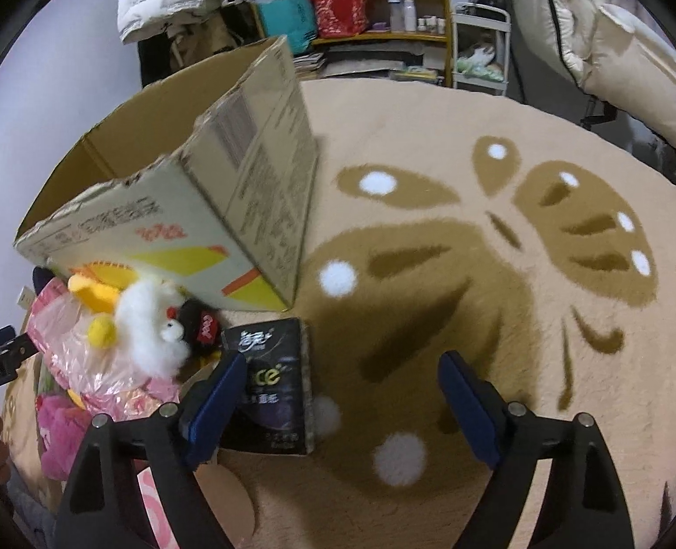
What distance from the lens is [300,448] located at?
3.72 inches

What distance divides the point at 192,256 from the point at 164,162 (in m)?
0.050

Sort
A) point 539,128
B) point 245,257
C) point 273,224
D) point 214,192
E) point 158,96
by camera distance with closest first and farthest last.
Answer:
point 214,192, point 245,257, point 273,224, point 158,96, point 539,128

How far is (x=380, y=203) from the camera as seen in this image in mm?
183

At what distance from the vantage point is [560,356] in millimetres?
109

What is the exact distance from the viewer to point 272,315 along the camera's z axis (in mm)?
154

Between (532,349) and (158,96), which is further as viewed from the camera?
(158,96)

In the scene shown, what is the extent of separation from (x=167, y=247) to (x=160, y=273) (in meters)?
0.031

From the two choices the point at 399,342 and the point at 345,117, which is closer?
the point at 399,342

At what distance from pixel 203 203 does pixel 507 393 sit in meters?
0.155

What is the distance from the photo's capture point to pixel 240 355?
10.3 cm

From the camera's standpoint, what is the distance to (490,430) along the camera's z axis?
2.36 inches

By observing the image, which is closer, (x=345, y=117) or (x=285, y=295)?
(x=285, y=295)

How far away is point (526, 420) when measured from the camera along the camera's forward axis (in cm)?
5.8

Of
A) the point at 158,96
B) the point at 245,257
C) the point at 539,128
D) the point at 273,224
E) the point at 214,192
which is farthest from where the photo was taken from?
the point at 539,128

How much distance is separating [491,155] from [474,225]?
9.7 centimetres

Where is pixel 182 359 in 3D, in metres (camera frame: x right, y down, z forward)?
(-0.077, 0.042, 0.115)

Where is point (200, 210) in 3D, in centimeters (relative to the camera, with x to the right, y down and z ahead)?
(-4.4, -2.1, 7.7)

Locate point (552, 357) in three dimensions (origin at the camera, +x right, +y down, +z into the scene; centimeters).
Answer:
(11.8, 4.5, 11.0)

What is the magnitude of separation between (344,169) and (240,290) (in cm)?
13.4

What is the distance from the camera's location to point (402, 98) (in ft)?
0.945

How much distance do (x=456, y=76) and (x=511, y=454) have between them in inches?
40.40

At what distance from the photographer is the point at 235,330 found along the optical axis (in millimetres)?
129
